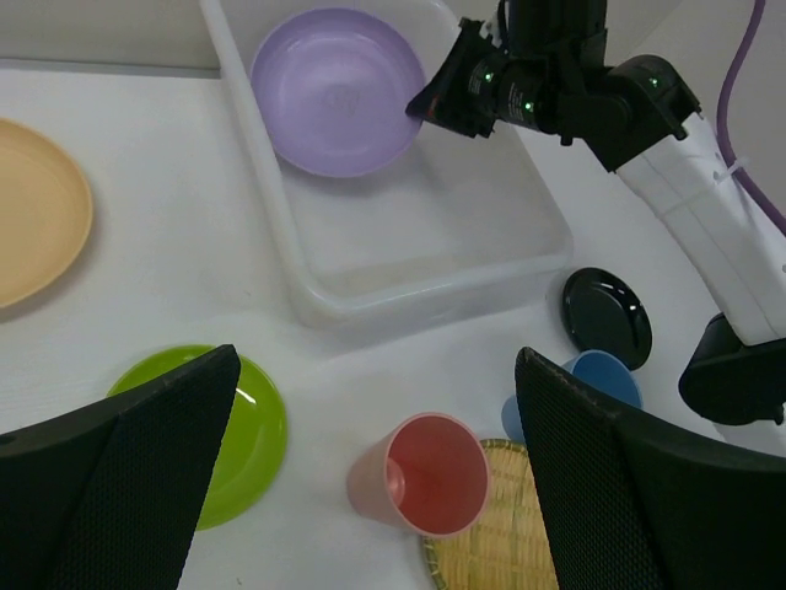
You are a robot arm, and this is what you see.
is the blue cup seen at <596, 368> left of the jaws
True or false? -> false
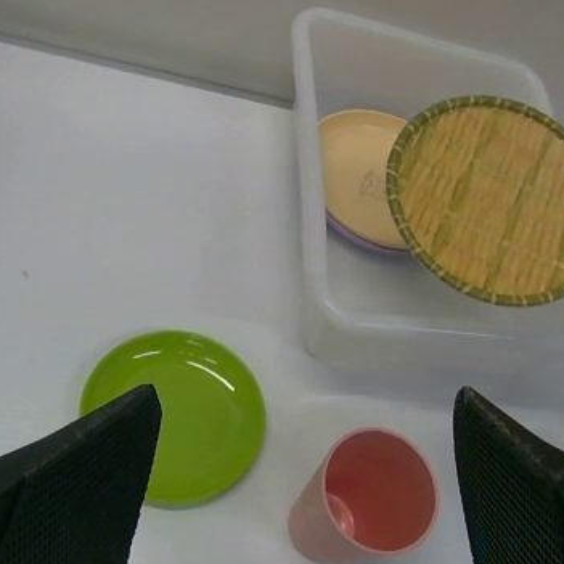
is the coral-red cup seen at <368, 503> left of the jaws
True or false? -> false
